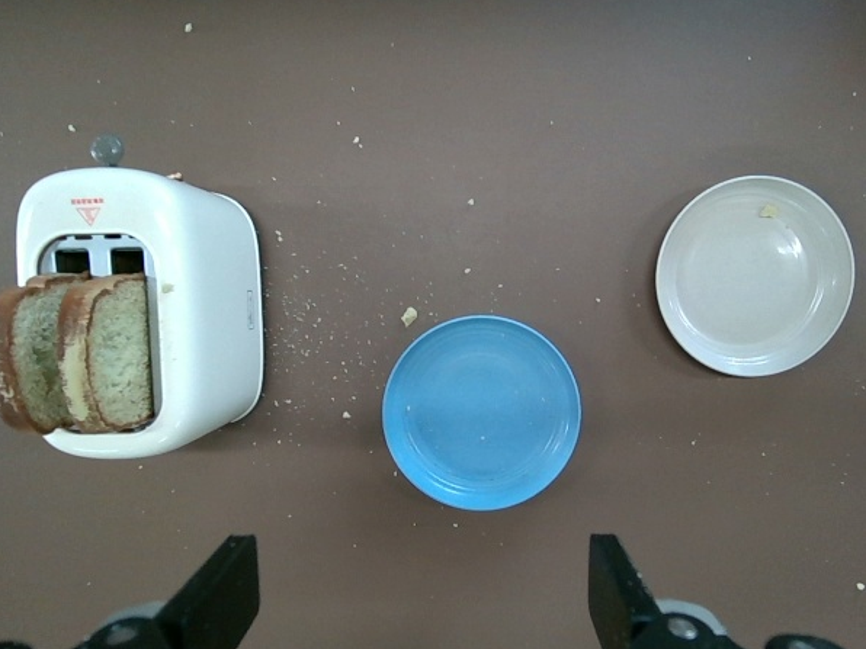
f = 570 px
**Question:** When adding a border on one side to centre the white toaster, which side is left without a border, left or right?
**Answer:** right

**Question:** Is the horizontal gap from the white toaster to the left edge bigger than half the image width?
**Answer:** no

